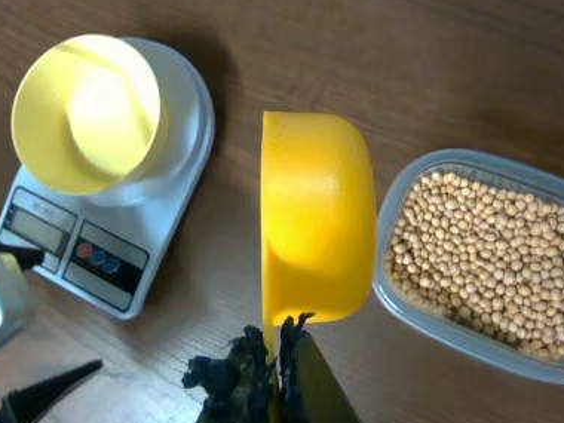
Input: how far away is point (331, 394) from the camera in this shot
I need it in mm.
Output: 72 mm
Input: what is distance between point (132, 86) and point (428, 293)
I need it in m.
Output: 0.262 m
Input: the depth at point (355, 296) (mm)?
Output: 103 mm
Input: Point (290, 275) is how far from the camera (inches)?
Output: 3.9 in
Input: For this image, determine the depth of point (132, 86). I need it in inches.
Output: 14.3 in
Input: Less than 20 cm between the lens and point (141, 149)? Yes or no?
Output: No
